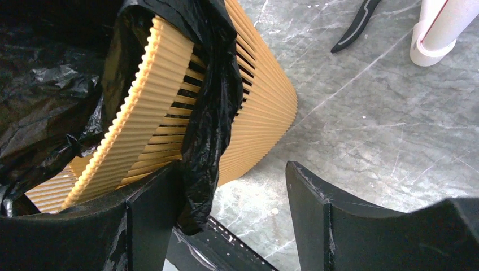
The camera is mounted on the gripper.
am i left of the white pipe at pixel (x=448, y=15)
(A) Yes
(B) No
A

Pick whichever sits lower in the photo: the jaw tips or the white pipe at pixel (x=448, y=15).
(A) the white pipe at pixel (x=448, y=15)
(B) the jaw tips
B

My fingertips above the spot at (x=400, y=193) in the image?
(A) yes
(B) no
A

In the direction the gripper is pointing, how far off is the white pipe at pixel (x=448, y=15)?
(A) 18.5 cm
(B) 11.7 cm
B

